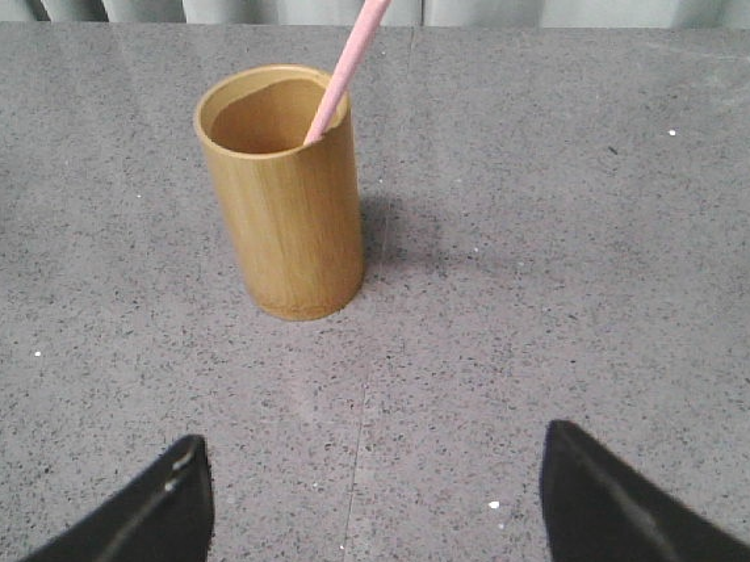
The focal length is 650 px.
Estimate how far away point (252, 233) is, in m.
0.348
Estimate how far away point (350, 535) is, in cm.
31.9
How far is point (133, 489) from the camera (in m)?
0.092
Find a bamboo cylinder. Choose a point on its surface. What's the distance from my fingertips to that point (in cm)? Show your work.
Where the fingertips would meet: pixel (388, 477), depth ≈ 11.7 cm
Bamboo cylinder: pixel (286, 193), depth ≈ 32.2 cm
Ahead = object depth − fingertip depth = 32.2 − 11.7 = 20.5 cm
Right of the fingertips ≈ -4.5 cm
Down from the fingertips ≈ -8.5 cm
Straight-line distance = √(ahead² + right² + down²) = √(20.5² + (-4.5)² + (-8.5)²) = 22.6 cm
